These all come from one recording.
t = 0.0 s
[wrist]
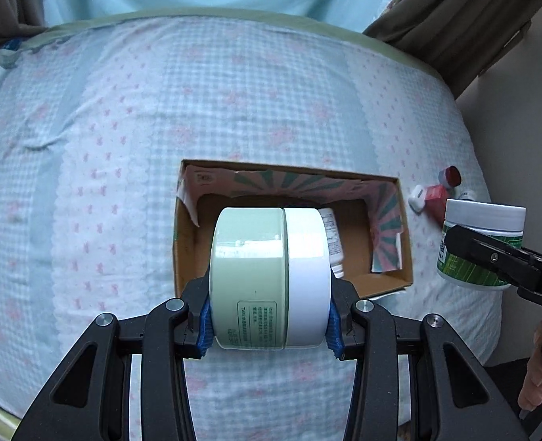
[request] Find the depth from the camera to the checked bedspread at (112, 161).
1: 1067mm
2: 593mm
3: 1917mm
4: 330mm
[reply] 4
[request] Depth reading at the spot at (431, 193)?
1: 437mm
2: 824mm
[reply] 1
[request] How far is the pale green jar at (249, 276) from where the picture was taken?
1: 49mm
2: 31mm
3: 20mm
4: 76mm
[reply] 4
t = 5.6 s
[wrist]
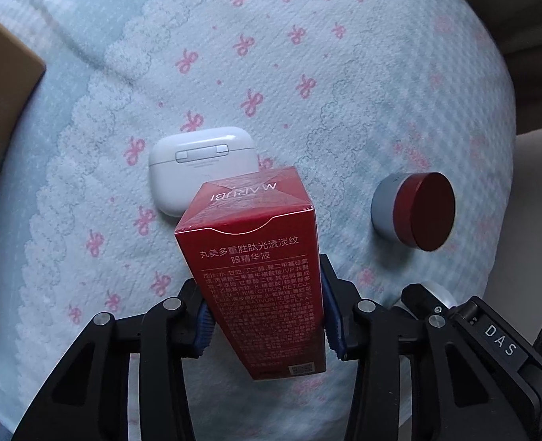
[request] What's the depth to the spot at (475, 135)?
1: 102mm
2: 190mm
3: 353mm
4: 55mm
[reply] 2
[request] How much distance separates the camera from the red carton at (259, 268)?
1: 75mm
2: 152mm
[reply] 1
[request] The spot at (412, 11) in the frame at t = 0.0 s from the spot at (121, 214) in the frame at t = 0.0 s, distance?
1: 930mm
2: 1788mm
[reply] 1
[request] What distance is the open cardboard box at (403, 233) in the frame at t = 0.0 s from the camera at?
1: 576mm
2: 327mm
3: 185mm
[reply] 2
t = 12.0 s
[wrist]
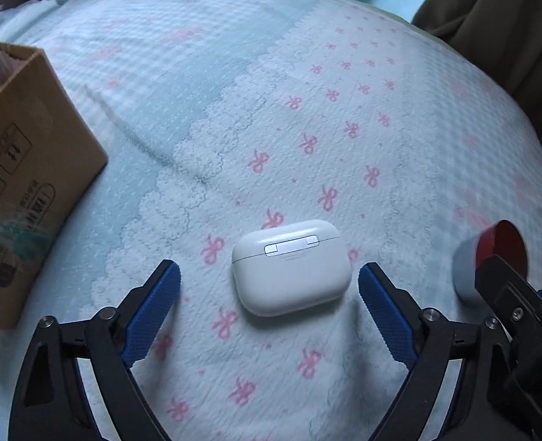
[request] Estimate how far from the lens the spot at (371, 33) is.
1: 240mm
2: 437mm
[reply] 1
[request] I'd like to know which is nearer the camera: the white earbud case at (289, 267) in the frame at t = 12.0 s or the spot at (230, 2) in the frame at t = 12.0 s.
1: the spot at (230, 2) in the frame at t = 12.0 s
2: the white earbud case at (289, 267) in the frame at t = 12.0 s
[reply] 2
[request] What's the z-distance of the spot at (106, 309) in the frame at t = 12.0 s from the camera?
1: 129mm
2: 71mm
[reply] 2
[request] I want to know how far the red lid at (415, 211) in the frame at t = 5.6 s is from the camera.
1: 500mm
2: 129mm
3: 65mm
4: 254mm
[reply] 2
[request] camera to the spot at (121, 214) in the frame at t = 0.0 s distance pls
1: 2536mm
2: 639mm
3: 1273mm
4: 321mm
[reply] 4
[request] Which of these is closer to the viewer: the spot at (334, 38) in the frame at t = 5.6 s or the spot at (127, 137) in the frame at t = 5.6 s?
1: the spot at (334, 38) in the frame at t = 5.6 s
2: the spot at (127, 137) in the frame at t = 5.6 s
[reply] 2
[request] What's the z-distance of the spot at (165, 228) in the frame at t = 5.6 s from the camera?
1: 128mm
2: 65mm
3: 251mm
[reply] 1
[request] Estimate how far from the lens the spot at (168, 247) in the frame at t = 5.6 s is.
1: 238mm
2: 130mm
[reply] 2
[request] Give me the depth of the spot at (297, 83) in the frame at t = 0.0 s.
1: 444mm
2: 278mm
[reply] 1
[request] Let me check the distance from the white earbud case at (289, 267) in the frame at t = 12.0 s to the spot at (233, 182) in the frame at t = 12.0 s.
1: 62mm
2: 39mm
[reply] 1
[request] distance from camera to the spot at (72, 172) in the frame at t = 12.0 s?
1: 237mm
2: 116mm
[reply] 2
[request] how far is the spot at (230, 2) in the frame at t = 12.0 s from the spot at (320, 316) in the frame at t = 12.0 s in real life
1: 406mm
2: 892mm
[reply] 1
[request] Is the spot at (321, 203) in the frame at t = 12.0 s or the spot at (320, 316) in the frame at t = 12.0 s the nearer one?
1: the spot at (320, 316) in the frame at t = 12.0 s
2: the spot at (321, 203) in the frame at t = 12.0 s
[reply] 1
